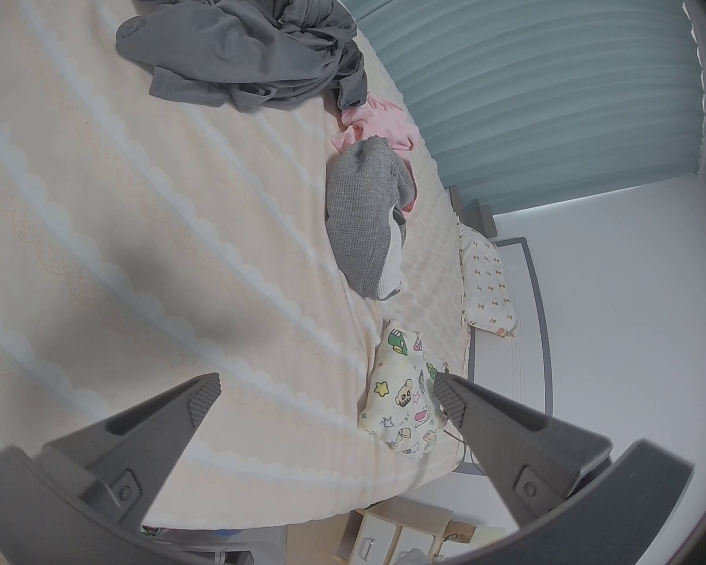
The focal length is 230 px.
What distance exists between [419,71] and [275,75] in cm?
133.3

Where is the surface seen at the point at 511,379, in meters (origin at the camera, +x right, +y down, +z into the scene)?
(0.856, 0.524, 1.053)

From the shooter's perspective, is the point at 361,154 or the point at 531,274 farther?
the point at 531,274

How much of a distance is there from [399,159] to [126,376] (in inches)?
17.87

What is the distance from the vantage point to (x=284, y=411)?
0.667 ft

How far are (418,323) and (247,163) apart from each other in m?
0.476

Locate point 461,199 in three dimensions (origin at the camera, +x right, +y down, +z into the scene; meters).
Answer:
(0.892, -0.654, 1.706)

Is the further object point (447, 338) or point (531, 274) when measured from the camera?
point (531, 274)

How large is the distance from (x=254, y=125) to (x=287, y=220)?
0.393 feet

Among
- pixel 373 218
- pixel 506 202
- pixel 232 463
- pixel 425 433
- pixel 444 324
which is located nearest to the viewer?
pixel 232 463

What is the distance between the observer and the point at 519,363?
1.074 metres

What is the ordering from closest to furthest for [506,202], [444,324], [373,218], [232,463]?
[232,463] → [373,218] → [444,324] → [506,202]

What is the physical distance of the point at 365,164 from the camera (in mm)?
260

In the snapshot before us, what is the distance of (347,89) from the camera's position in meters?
0.284

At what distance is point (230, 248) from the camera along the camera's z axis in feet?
0.586

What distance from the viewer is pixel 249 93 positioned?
16.9cm

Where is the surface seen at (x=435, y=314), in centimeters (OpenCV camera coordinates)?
(24.9, 9.6, 67.1)

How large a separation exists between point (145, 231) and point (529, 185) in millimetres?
2090

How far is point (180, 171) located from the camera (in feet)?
0.461

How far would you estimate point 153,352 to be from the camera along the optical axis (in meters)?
0.118

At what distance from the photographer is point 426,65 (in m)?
0.915

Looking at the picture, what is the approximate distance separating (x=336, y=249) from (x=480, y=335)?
1.320 m

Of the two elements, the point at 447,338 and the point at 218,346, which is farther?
the point at 447,338
